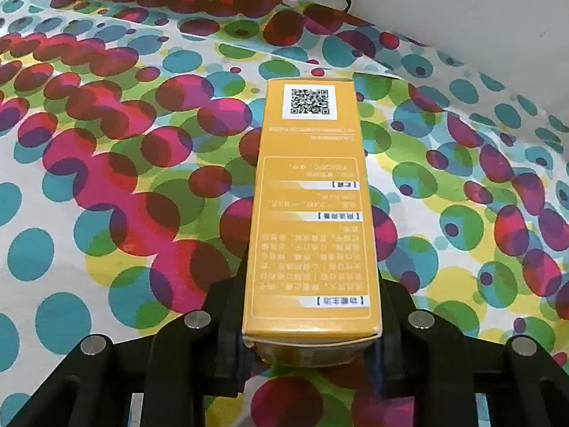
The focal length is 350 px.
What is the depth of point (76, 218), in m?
0.12
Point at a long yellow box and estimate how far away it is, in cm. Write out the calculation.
Location: (312, 210)
Edges: (251, 224), (372, 220)
Apparent size = √((372 − 251)² + (224 − 220)²) = 121 px
True size ≈ 2.9 cm
Distance = focal length × true size ÷ apparent size = 350 × 2.9 ÷ 121 = 8.4 cm
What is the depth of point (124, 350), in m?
0.07
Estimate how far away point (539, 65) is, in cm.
22.7
